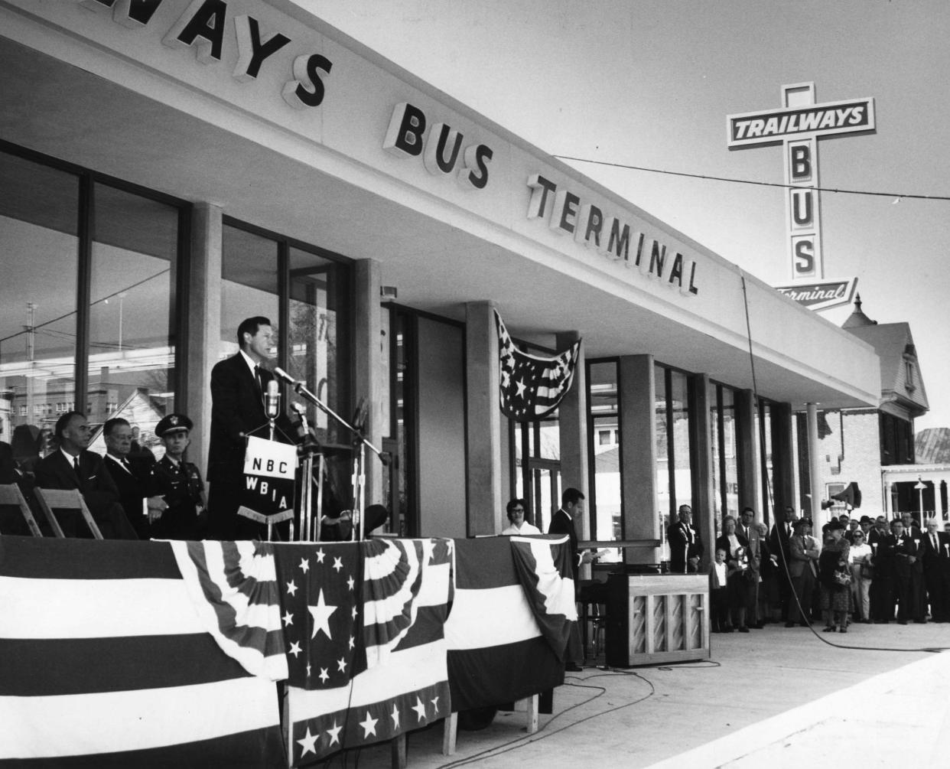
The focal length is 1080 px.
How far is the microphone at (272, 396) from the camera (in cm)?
673.8
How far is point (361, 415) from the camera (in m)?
6.883
